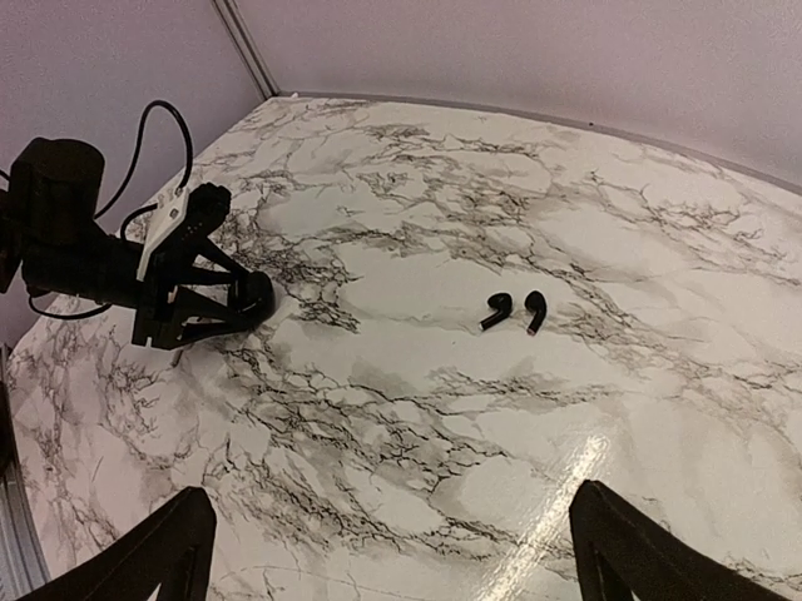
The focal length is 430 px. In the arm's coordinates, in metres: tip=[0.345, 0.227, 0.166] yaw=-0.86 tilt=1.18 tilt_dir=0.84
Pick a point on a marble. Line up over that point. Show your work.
Marble: pixel (385, 450)
Spot straight below the gripper: (476, 563)
Error right in the picture ≈ -0.053 m
Error up in the picture ≈ 0.078 m
Picture right, in the arm's axes = (cos(yaw), sin(yaw)) = (cos(-0.86), sin(-0.86)) = (0.652, -0.758)
Picture up, in the arm's axes = (-sin(yaw), cos(yaw)) = (0.758, 0.652)
Move = error right × picture right + error up × picture up = -0.053 × (0.652, -0.758) + 0.078 × (0.758, 0.652) = (0.025, 0.091) m
Goal = tip + move = (0.345, 0.227) + (0.025, 0.091) = (0.370, 0.318) m
Length of the move = √(0.025² + 0.091²) = 0.094 m
Already lined up (within 0.02 m)? 0.094 ≥ 0.02, so no
